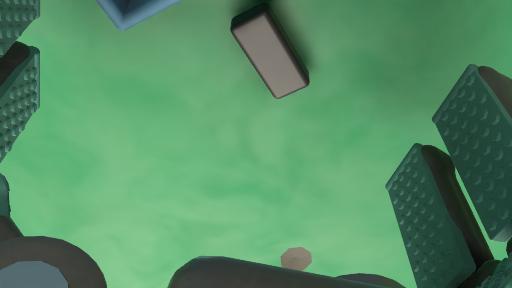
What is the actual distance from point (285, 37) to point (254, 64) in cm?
1.3

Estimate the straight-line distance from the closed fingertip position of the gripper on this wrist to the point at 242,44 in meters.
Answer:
0.022

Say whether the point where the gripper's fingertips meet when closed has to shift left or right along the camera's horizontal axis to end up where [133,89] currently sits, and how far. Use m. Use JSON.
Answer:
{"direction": "left", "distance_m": 0.042}

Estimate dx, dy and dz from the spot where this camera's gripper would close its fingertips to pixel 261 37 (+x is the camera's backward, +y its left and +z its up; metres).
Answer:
(-0.014, -0.005, 0.017)

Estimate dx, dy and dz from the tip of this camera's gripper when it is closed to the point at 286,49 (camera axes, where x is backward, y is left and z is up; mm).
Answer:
(-17, -13, 13)

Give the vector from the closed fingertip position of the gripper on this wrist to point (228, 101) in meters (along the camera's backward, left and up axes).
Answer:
(-0.042, 0.007, -0.001)

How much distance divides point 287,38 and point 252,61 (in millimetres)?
14

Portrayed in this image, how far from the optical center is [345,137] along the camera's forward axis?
0.187 meters

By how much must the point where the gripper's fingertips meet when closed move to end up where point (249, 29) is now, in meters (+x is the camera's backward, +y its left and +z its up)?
(-0.012, -0.001, 0.019)

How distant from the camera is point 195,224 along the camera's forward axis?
225 millimetres

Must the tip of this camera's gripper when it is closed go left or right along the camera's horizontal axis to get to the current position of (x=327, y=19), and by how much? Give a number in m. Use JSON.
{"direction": "right", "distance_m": 0.026}

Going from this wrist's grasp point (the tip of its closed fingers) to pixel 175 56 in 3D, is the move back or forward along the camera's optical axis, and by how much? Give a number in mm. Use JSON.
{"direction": "forward", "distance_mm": 29}

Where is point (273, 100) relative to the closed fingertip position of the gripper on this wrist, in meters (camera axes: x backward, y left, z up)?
(-0.041, -0.009, -0.001)

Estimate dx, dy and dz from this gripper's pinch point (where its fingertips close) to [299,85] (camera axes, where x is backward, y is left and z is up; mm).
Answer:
(-26, -18, 3)

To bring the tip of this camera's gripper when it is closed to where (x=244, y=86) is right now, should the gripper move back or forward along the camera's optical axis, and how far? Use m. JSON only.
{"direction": "forward", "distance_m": 0.037}

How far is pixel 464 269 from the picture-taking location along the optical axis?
115mm

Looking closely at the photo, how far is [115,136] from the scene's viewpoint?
0.189 meters

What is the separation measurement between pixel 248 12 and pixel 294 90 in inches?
1.22

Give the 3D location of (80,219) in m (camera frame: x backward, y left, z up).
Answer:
(-0.224, 0.083, -0.036)

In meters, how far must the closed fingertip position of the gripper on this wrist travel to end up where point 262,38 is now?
0.022
